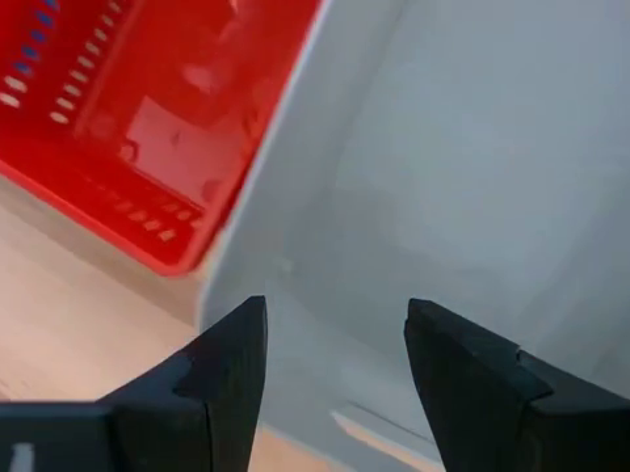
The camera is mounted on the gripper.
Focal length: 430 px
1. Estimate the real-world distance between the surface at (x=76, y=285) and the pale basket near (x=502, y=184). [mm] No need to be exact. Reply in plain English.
My estimate is 254mm.
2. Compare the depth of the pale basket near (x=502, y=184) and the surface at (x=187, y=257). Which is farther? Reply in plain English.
That's the pale basket near (x=502, y=184).
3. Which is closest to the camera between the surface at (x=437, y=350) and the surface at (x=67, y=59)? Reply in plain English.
The surface at (x=437, y=350) is closer to the camera.
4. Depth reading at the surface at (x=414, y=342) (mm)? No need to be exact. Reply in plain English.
Depth: 100mm.
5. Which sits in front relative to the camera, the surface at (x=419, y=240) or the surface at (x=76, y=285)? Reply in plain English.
The surface at (x=419, y=240), by the look of it.
